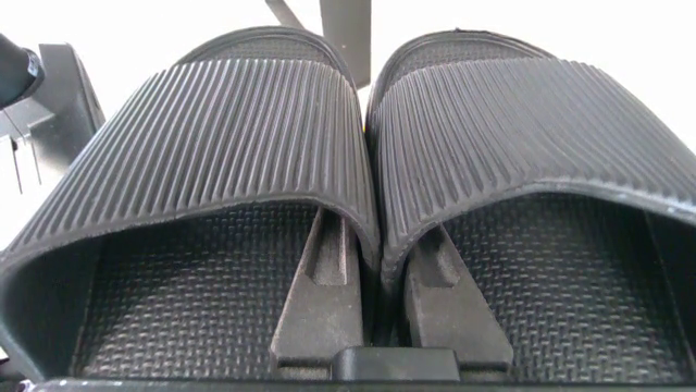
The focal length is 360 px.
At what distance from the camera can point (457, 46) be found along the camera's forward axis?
0.132 m

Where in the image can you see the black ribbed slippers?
(250,142)
